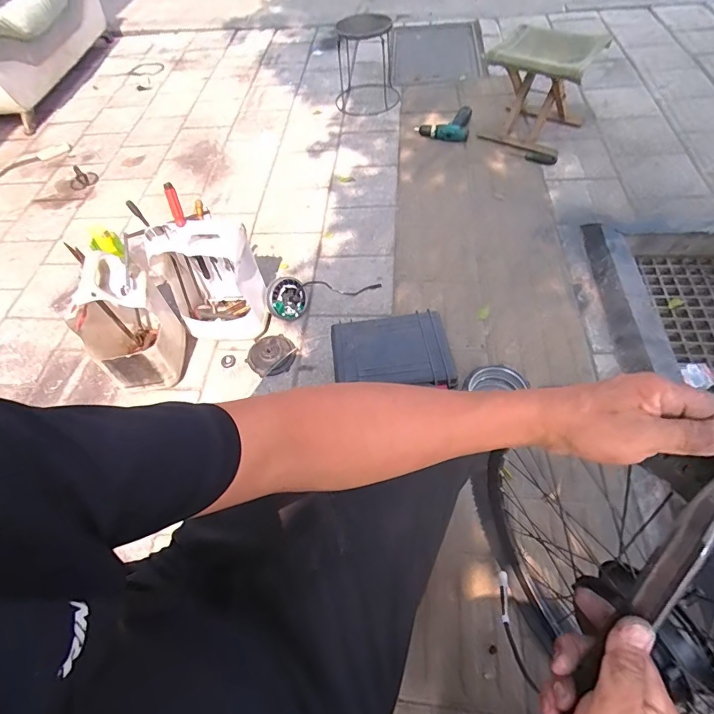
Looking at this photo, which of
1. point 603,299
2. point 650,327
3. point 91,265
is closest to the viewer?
point 91,265

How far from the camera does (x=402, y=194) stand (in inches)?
58.28

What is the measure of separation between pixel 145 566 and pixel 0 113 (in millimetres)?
2430

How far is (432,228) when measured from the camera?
1.404 m

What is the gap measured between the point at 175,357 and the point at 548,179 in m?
1.308

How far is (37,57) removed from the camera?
184.2cm

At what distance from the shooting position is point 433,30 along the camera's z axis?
7.256 ft

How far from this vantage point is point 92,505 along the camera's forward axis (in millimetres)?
236

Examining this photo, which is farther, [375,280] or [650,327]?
[375,280]

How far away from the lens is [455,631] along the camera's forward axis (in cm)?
78.7

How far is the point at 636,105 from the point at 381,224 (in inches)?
43.01

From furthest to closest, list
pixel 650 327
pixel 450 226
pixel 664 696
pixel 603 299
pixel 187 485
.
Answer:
1. pixel 450 226
2. pixel 603 299
3. pixel 650 327
4. pixel 664 696
5. pixel 187 485

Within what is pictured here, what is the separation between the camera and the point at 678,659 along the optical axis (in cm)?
45.5

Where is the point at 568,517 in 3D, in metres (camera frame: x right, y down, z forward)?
(0.438, 0.335, 0.900)

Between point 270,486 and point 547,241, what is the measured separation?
4.128 feet

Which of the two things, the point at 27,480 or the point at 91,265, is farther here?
the point at 91,265

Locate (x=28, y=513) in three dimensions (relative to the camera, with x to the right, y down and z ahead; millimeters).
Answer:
(-162, 77, 204)

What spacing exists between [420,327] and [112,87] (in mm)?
2062

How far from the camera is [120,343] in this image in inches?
45.64

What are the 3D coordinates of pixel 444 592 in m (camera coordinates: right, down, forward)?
(0.167, 0.454, 0.823)

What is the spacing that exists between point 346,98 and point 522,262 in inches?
44.81

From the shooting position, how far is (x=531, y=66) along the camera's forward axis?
1376 millimetres
